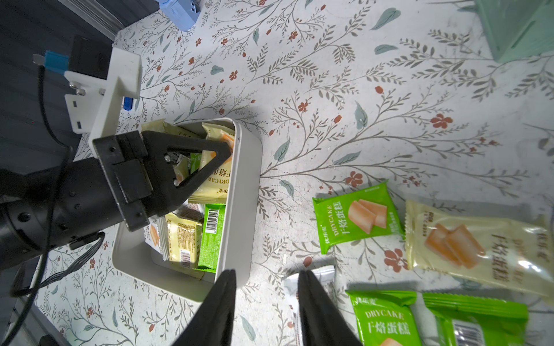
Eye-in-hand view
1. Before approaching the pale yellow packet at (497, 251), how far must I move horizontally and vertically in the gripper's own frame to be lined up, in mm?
Move the gripper 162 mm right and 22 mm down.
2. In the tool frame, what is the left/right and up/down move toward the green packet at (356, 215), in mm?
Aligning the claw with the green packet at (356, 215) in the gripper frame takes 82 mm right and 30 mm down.
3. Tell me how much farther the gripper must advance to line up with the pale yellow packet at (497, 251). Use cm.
That'd be 3.8 cm.
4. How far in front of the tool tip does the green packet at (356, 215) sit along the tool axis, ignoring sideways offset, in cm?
Something like 8.4 cm.
